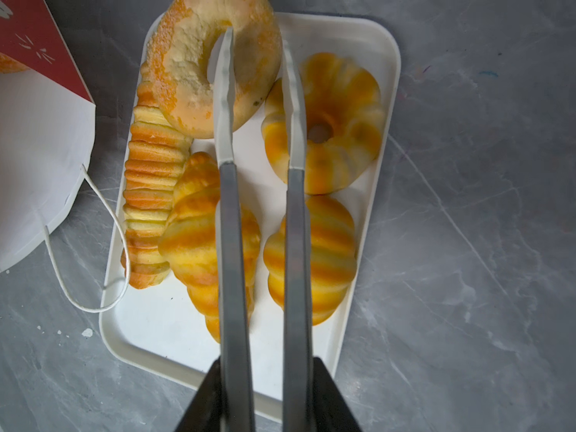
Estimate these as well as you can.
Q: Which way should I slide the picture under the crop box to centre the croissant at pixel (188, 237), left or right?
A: right
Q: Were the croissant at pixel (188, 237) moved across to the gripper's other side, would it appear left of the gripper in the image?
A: no
